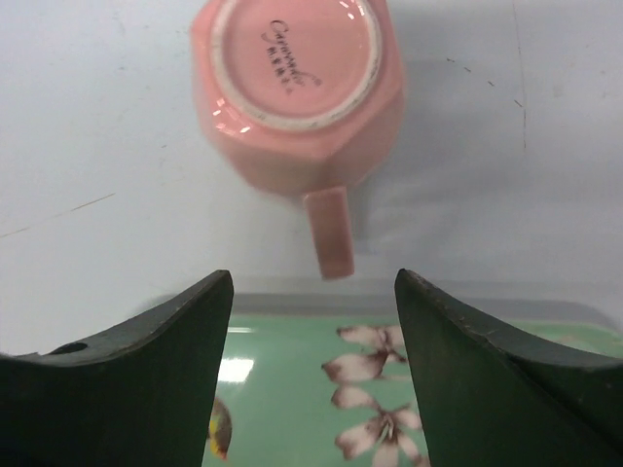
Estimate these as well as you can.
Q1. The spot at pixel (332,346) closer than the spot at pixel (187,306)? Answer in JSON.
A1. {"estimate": false}

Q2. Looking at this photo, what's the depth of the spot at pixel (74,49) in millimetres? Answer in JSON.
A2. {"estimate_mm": 215}

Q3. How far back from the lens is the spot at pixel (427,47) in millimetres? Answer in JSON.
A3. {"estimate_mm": 217}

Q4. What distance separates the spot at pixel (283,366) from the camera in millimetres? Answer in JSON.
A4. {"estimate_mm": 214}

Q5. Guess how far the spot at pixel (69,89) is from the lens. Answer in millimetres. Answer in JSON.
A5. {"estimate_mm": 215}

